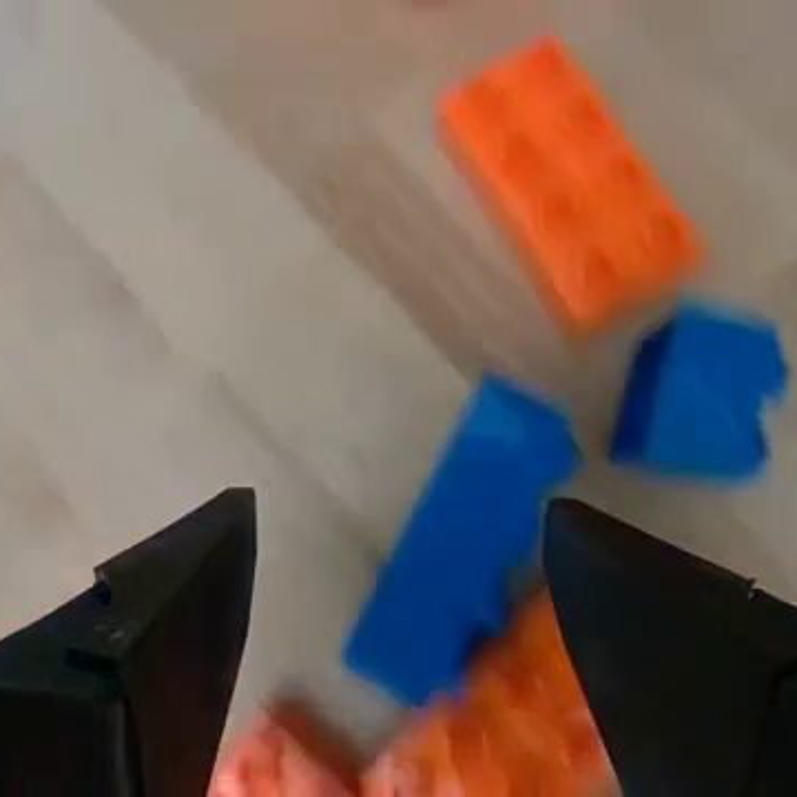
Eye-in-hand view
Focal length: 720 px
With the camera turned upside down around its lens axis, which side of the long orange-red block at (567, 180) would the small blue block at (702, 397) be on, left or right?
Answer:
left
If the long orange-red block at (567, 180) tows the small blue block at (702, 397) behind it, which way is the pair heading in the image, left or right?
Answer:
left
